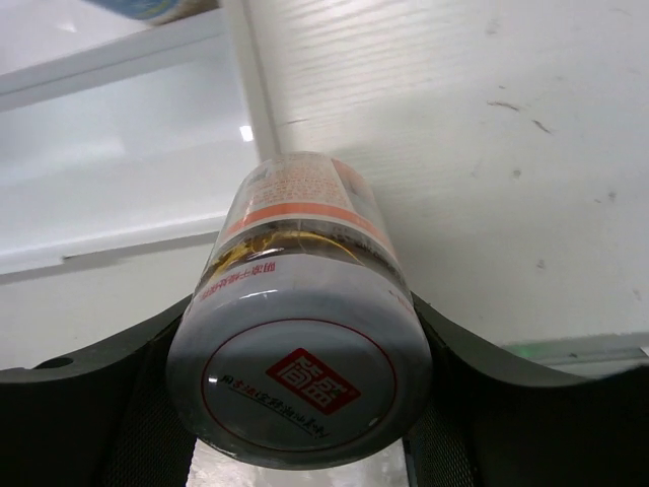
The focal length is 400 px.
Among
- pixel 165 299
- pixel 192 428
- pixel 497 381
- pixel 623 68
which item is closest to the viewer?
pixel 497 381

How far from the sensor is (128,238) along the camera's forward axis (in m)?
0.26

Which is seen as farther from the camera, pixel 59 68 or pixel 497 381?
pixel 59 68

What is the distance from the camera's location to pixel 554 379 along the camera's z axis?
6.2 cm

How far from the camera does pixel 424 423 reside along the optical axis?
9.8 centimetres

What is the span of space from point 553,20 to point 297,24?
128mm

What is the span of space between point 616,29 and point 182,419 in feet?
0.81

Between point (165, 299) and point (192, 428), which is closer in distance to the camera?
point (192, 428)

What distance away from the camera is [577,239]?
8.68 inches

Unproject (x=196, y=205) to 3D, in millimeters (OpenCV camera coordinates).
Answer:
(-81, -28, 249)

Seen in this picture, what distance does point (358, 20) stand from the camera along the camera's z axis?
206mm

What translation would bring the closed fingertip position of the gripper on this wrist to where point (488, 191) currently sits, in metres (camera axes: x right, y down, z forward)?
(0.098, -0.049, 0.071)

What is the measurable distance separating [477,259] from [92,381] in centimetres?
21.2

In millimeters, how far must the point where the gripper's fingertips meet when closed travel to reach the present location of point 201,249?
134

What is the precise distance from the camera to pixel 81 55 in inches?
9.14

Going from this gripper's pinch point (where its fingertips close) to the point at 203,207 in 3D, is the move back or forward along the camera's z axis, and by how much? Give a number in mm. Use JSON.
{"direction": "forward", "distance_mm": 100}

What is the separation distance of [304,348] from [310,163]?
8.5cm

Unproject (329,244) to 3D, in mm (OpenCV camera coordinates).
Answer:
(1, -1, 92)

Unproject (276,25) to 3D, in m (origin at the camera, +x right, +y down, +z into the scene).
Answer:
(-0.026, -0.121, 0.213)

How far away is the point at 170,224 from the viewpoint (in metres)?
0.26

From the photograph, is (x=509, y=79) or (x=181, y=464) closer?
(x=181, y=464)

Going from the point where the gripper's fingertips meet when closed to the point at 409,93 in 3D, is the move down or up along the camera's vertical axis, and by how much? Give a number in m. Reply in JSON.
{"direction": "up", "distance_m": 0.100}

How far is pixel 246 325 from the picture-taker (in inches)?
3.11

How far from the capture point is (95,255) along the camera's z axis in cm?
27.3

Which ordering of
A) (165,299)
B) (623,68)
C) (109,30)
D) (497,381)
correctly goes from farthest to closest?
(165,299) > (109,30) > (623,68) > (497,381)

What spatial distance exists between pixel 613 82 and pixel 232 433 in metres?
0.23

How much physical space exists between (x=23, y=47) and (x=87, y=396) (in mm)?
267
